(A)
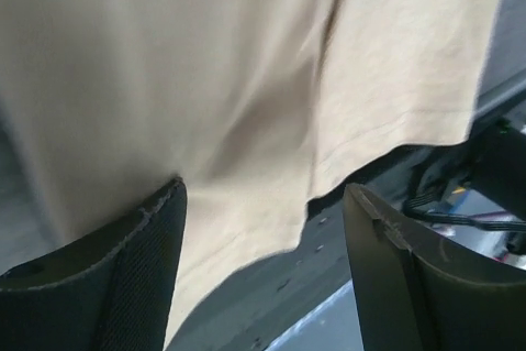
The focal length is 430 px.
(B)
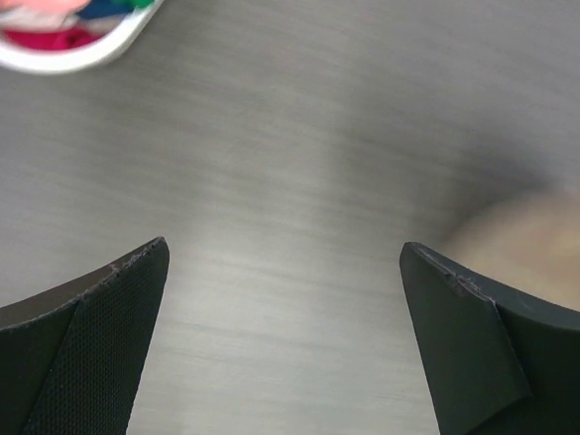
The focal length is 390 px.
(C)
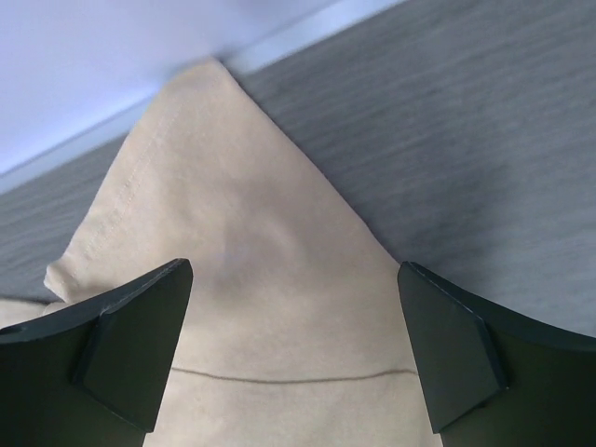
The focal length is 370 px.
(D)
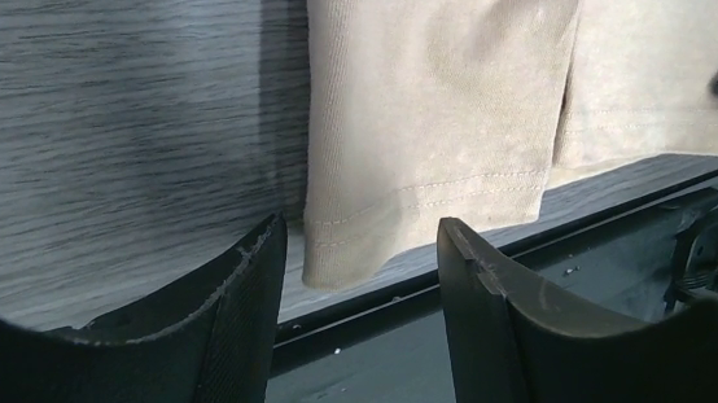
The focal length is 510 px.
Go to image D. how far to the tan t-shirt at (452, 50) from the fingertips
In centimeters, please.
6.3
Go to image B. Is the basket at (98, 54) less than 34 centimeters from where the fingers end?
yes
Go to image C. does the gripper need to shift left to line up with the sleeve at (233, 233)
yes
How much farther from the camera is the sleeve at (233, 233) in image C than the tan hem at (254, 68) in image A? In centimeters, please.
3.9
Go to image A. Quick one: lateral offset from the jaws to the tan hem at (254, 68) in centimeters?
left: 0.4
